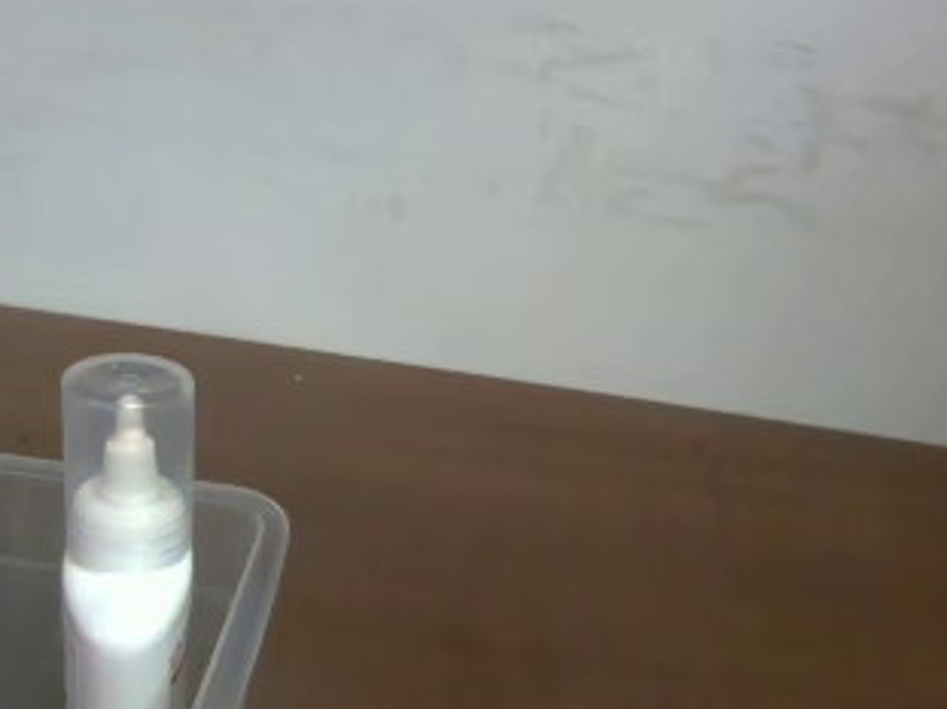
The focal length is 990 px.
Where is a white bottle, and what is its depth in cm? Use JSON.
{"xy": [129, 543], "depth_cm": 23.5}
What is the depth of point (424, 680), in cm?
37.6
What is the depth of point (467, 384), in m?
0.626
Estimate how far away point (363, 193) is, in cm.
58.6
